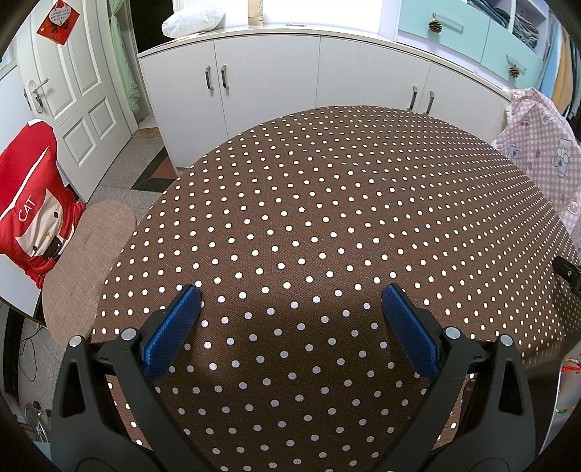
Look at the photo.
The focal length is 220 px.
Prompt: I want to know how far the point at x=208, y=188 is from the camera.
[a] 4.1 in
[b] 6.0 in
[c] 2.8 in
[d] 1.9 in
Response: [b]

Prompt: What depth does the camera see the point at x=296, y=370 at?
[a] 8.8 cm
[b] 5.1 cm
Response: [a]

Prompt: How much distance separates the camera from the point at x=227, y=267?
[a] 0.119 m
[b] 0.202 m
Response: [a]

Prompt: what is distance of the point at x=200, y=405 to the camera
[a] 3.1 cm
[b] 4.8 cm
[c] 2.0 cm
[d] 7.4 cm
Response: [d]

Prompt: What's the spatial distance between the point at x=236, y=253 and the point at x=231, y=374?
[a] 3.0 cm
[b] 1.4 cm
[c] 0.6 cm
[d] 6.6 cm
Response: [d]

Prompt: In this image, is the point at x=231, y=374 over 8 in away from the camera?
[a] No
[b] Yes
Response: [a]

